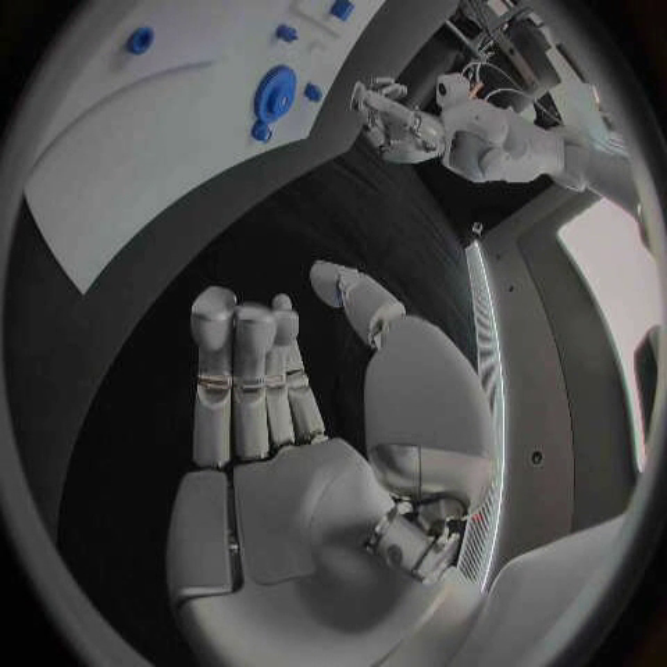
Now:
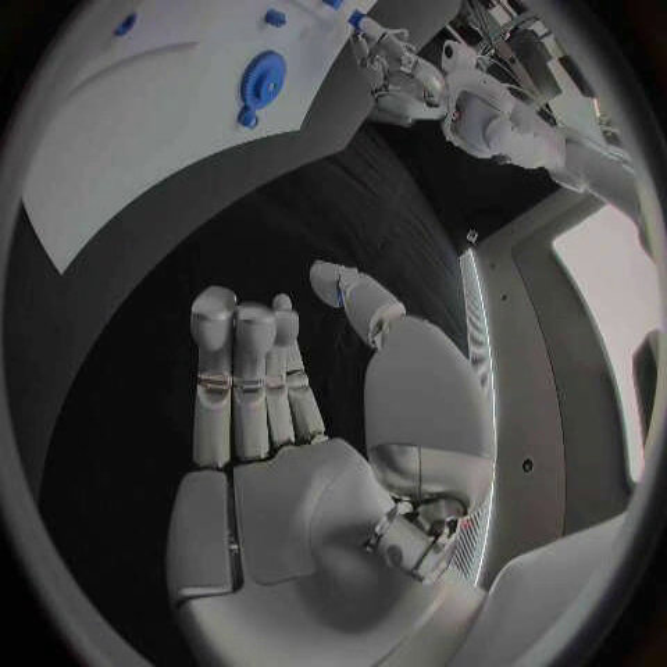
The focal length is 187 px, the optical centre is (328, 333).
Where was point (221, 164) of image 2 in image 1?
[236, 176]
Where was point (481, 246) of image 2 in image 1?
[486, 238]
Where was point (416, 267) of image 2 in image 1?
[422, 263]
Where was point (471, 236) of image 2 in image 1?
[476, 228]
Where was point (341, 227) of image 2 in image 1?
[347, 227]
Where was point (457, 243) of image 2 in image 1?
[463, 235]
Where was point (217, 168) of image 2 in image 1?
[233, 181]
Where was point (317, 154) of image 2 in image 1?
[324, 159]
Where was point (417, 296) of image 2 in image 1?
[425, 292]
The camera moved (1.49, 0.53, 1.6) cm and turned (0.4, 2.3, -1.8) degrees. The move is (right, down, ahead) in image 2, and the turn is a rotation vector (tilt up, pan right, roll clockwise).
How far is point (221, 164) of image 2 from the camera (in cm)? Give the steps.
Same point in image 1: (236, 176)
Lens distortion: too large to triangulate
Estimated depth ≈ 20.1 cm
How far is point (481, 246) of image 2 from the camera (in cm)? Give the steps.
Same point in image 1: (486, 238)
Lens distortion: too large to triangulate
Estimated depth ≈ 225.5 cm
